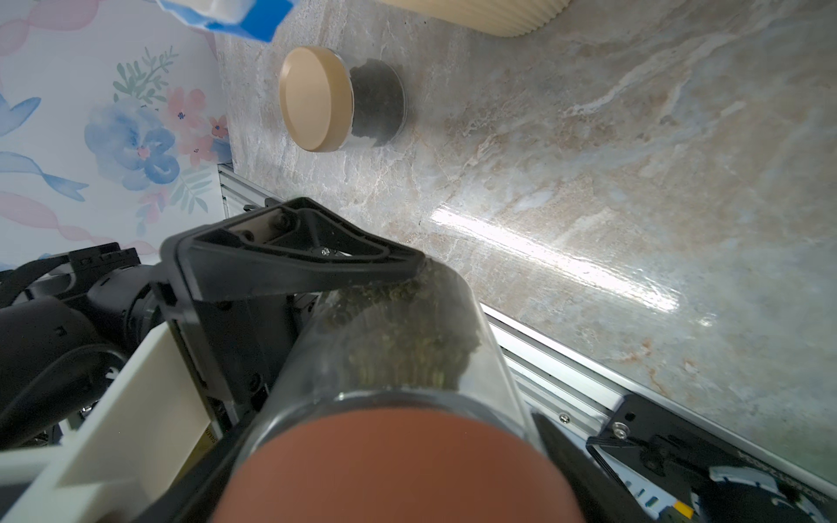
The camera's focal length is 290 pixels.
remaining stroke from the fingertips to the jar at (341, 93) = 0.225 m.
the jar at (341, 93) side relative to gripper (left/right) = Left.
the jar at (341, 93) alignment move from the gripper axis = Left by 0.053 m; up by 0.096 m.
